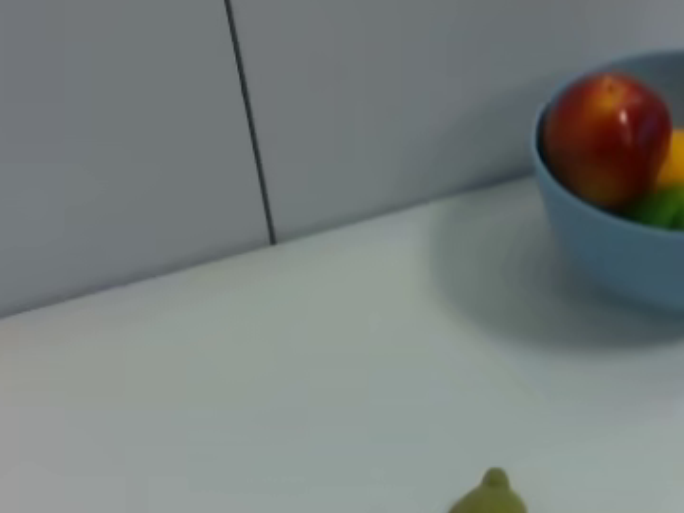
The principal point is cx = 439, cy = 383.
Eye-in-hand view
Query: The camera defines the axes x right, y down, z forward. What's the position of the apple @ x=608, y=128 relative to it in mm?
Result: (96, -145, 657)
